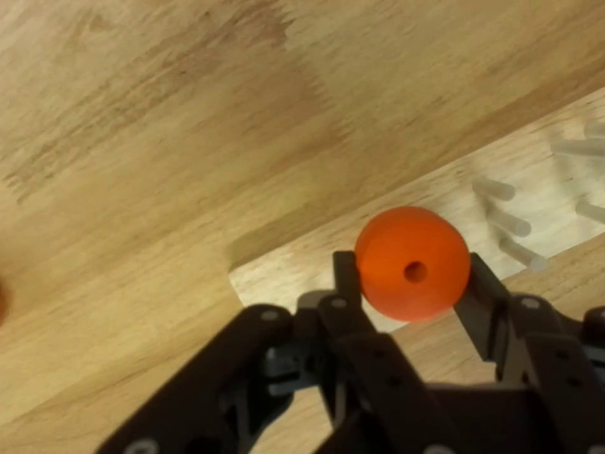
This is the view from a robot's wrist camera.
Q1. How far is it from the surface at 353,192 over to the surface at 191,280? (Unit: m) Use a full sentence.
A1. In the real scene, the surface at 353,192 and the surface at 191,280 are separated by 0.079m, point to point.

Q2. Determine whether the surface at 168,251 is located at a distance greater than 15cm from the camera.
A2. yes

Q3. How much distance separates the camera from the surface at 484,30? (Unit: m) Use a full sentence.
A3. Relative to the camera, the surface at 484,30 sits at a depth of 0.179m.

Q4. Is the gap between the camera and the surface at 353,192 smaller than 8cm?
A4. no

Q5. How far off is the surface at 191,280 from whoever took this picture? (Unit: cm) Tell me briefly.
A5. The depth of the surface at 191,280 is 20.3cm.

